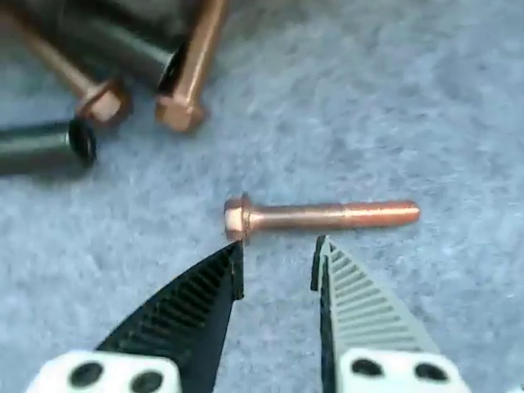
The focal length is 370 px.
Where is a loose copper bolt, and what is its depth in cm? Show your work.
Location: (319, 214)
Edge pixels: (224, 218), (413, 201)
Size in the image = √((413 - 224)² + (218 - 201)²) = 190 px
Actual size ≈ 7.2 cm
Depth = focal length × actual size / size in the image = 370 × 7.2 / 190 = 14.0 cm
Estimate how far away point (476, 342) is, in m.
0.17
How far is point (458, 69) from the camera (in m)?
0.12
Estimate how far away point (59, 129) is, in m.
0.12
